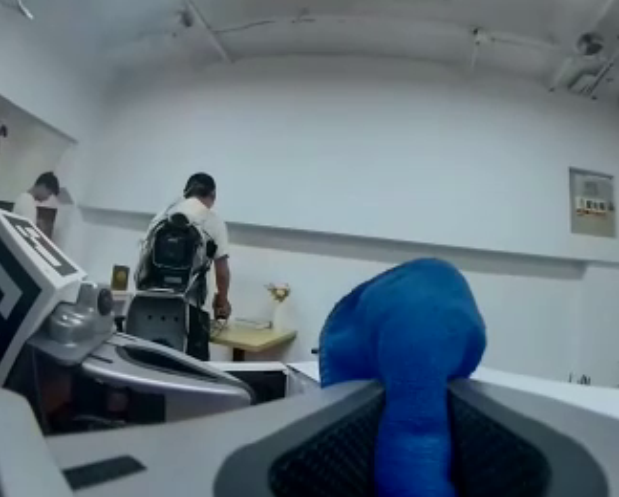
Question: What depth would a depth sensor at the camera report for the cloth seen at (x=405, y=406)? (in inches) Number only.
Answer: 3.8

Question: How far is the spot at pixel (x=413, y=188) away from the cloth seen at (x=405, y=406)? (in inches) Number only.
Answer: 79.7

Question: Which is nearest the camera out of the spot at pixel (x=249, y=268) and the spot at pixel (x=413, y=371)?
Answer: spot at pixel (x=413, y=371)

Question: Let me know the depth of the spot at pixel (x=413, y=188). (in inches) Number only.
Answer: 76.1

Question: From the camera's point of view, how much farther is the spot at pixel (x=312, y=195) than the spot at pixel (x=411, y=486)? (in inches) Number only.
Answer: 81.7

